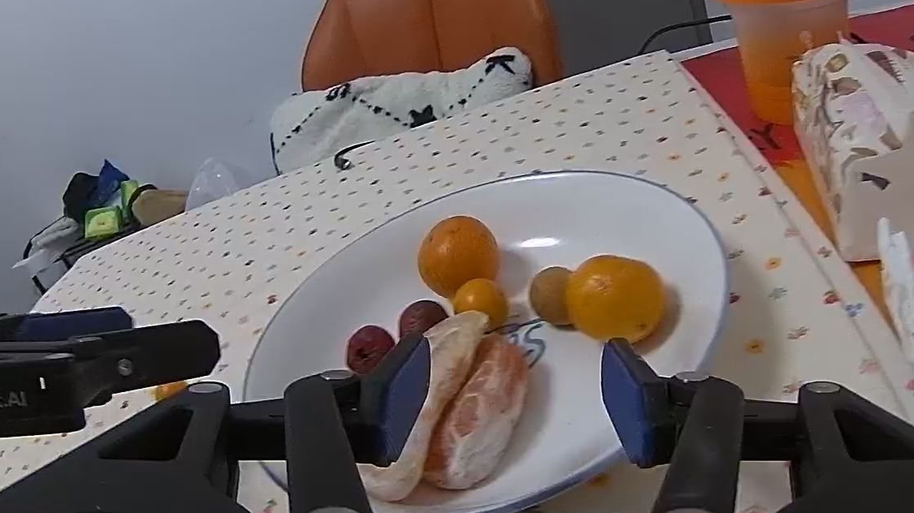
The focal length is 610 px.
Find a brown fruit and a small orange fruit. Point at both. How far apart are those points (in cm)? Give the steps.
Brown fruit: at (547, 295), depth ≈ 25.6 cm
Small orange fruit: at (479, 295), depth ≈ 26.6 cm
Offset across the image ≈ 2.9 cm
Depth offset = 26.6 - 25.6 = 1.0 cm
Distance = √(offset across the image² + depth offset²) = √(2.9² + 1.0²) = 3.1 cm
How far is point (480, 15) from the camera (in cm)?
93.6
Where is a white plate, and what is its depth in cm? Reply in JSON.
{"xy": [547, 218], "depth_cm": 31.0}
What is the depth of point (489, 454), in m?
0.20
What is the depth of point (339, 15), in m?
1.01
